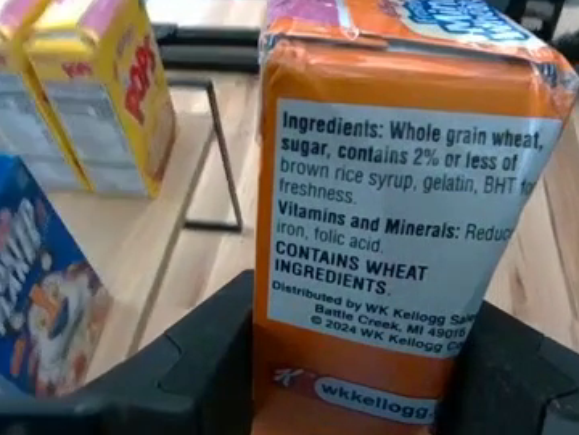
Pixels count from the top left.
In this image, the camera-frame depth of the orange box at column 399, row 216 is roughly 0.066 meters.
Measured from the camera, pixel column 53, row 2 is 0.281 meters away.
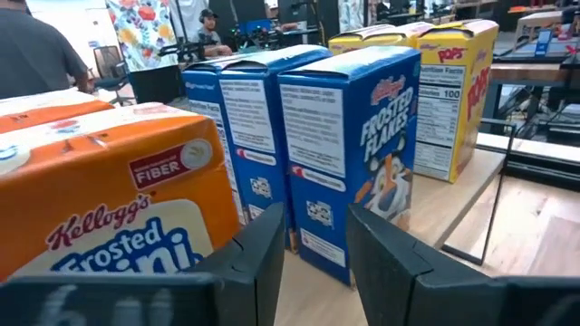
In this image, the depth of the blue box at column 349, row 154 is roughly 0.128 meters.
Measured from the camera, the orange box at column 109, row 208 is 0.074 meters away.
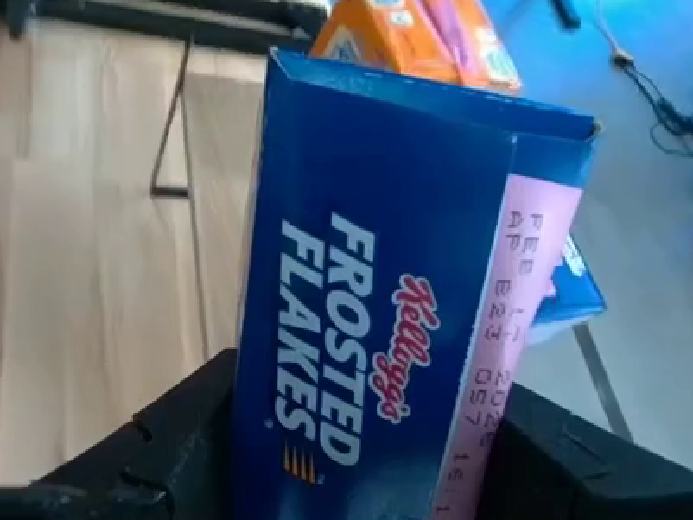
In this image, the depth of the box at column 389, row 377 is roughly 0.074 meters.
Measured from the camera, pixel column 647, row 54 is 3.207 meters away.
